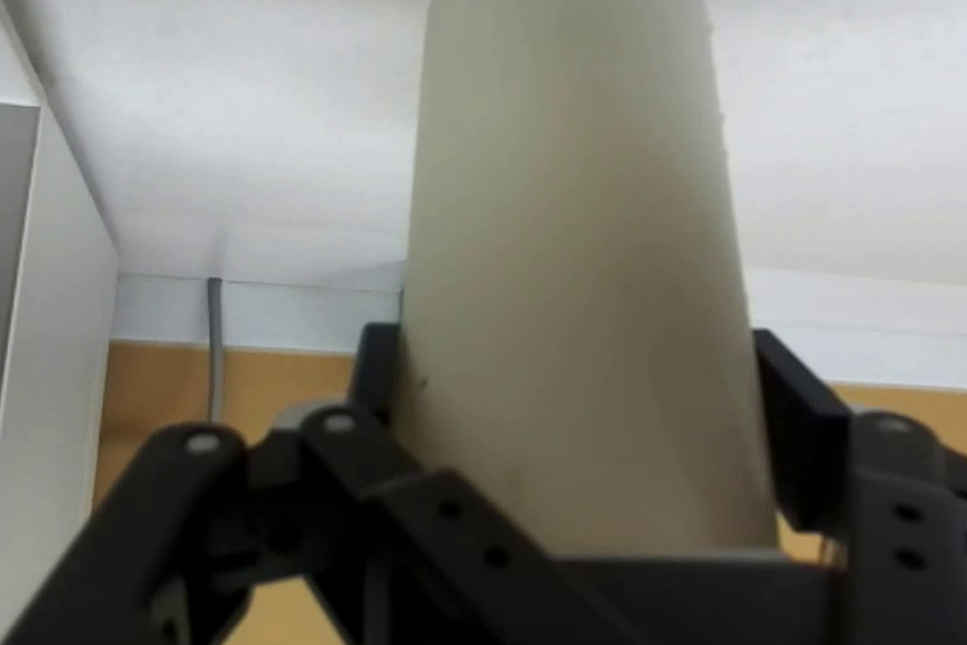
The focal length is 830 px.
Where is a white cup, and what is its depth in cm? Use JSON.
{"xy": [576, 204], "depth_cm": 14.3}
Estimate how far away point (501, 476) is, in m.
0.129
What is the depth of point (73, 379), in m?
0.403
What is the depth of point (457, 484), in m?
0.099
